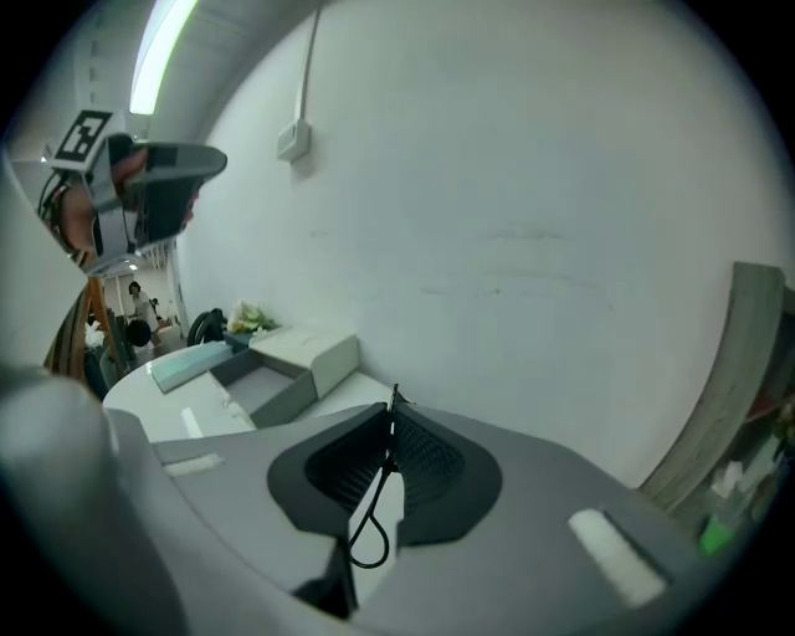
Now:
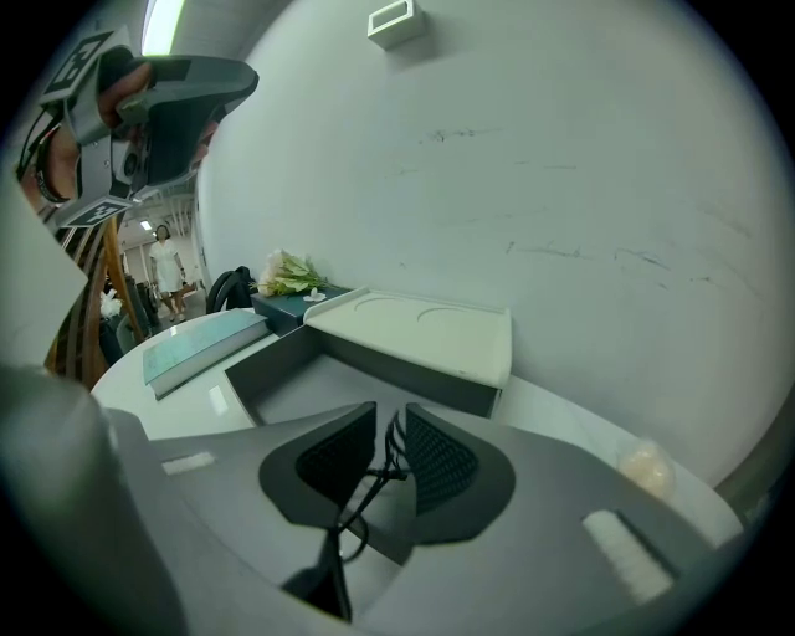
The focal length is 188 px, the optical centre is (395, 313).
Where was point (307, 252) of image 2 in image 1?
[258, 302]
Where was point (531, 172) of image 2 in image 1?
[353, 254]
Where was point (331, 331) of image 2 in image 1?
[264, 352]
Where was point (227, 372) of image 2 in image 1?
[209, 370]
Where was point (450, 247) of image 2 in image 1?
[324, 301]
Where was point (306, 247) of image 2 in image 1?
[259, 298]
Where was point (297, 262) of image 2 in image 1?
[251, 309]
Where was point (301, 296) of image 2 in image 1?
[252, 332]
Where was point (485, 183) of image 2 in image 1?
[334, 264]
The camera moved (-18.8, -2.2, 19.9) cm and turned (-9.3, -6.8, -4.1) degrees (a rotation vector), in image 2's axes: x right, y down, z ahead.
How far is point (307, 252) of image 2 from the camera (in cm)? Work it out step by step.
Match in image 1: (258, 302)
Lens distortion: too large to triangulate
Estimated depth: about 42.7 cm
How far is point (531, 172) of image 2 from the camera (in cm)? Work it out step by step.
Match in image 1: (353, 254)
Lens distortion: too large to triangulate
Estimated depth: about 15.7 cm
